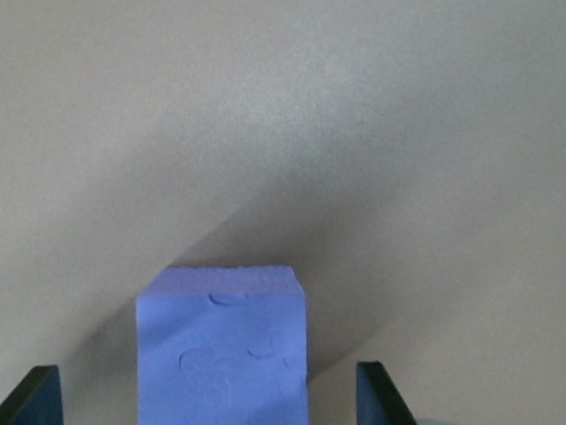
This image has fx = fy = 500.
pixel 318,131 range from camera:
23 centimeters.
the purple block @ 223,367 range from camera:
18 centimeters.
pixel 242,389 range from camera:
18 centimeters.
pixel 319,200 range from camera:
23 centimeters.
